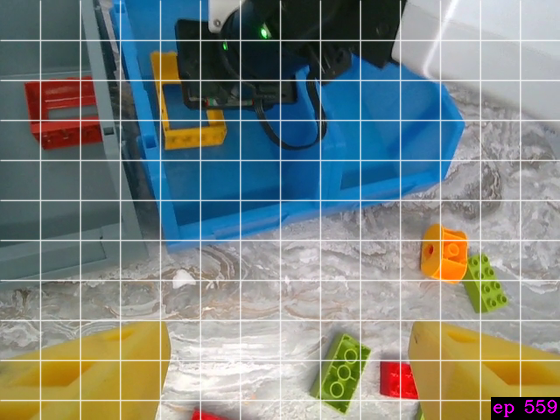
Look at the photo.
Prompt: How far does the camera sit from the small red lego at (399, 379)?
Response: 332 mm

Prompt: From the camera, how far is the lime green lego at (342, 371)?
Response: 325 mm

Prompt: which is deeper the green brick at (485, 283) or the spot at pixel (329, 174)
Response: The green brick at (485, 283)

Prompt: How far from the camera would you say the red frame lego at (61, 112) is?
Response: 359 mm

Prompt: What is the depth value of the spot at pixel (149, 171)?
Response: 250 mm

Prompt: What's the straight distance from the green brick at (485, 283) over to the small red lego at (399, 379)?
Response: 158 mm

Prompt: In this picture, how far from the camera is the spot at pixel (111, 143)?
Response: 244 mm

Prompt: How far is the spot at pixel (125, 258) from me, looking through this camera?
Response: 288 mm

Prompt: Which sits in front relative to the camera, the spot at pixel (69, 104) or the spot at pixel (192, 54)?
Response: The spot at pixel (192, 54)

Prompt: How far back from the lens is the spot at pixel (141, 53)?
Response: 363 mm

